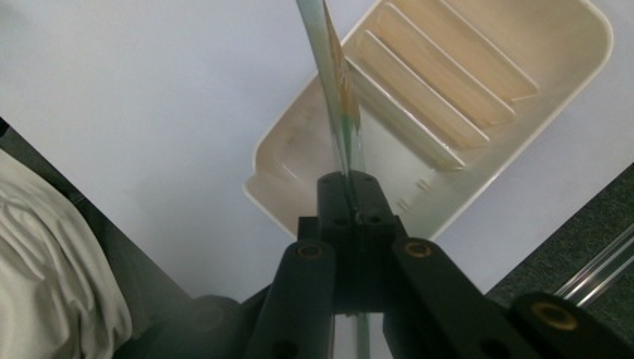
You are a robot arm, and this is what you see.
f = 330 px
Would you say the spot at pixel x=153, y=71 or the spot at pixel x=60, y=265 is farther from the camera? The spot at pixel x=60, y=265
How far does the spot at pixel x=148, y=172 sit from the spot at pixel x=38, y=139? No need to be exact. About 13 cm
Okay, how far behind the spot at pixel x=145, y=20 does the spot at pixel x=604, y=265 sit? No need to be exact. About 60 cm
So how far away from us is the spot at pixel x=148, y=172 in this picture? No need to be exact. About 34 cm
